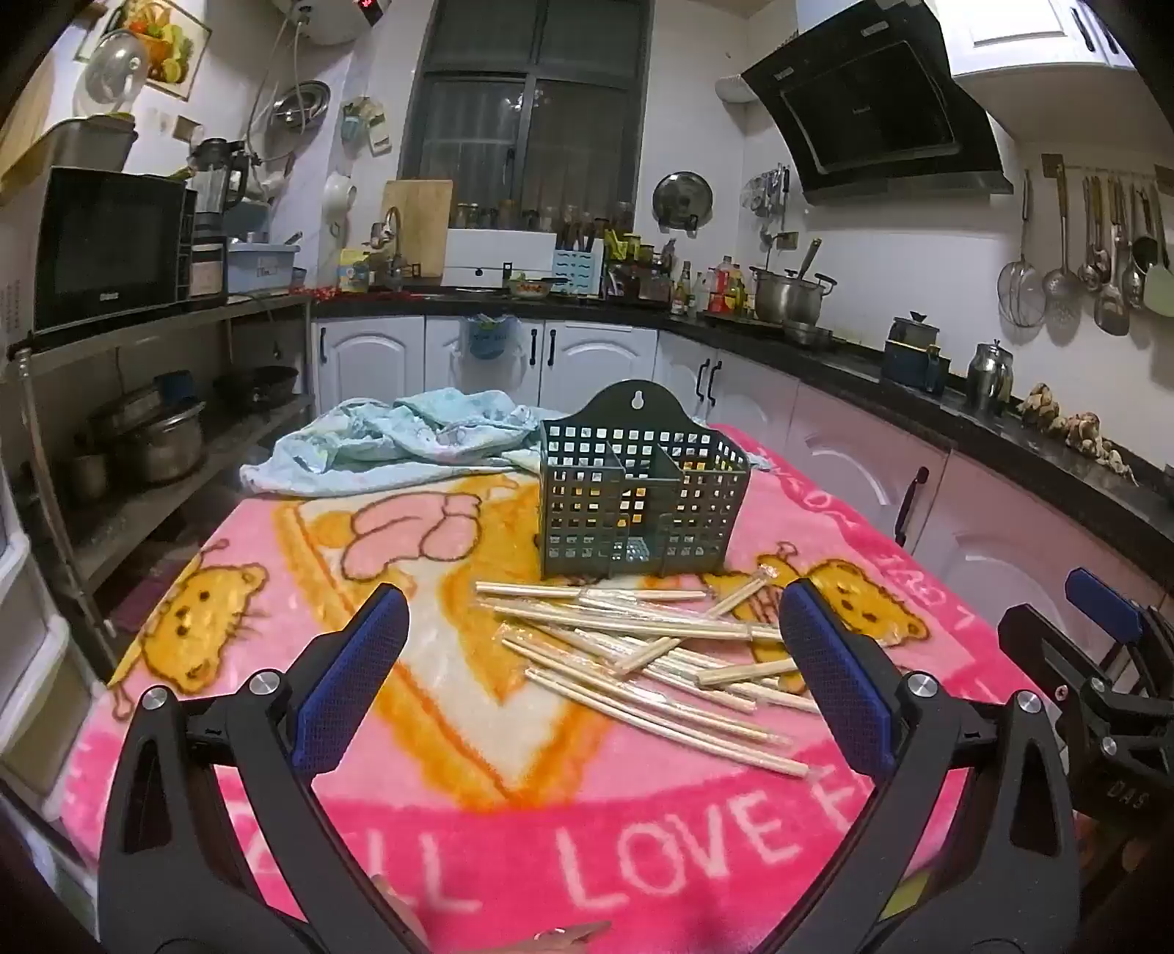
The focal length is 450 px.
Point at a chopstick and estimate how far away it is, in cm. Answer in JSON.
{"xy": [642, 720], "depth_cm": 24.6}
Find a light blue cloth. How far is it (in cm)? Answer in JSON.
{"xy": [365, 445], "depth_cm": 52.5}
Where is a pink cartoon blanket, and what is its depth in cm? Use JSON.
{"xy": [507, 809], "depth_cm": 18.3}
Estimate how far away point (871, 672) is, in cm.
6.7
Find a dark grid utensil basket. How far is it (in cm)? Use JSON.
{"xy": [642, 488], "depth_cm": 36.4}
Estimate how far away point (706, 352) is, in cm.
123.1
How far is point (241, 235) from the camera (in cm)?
93.0
